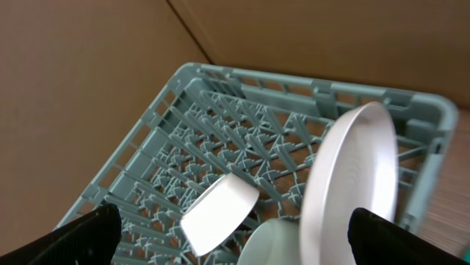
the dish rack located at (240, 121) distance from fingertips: 39.7 centimeters.
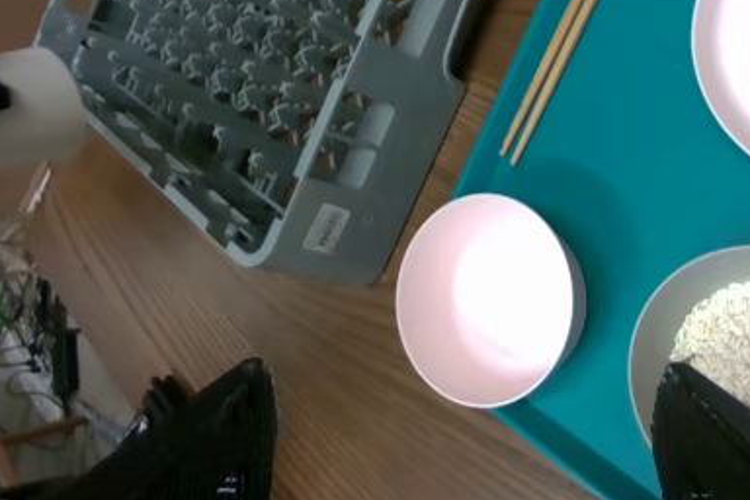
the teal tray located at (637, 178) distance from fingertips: 29.9 centimeters.
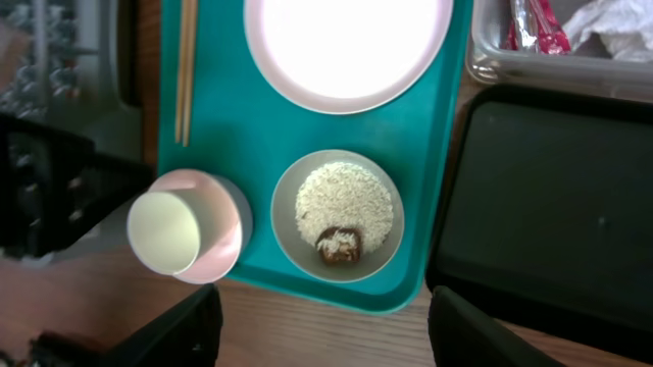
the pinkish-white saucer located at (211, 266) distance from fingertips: 28.9 centimeters.
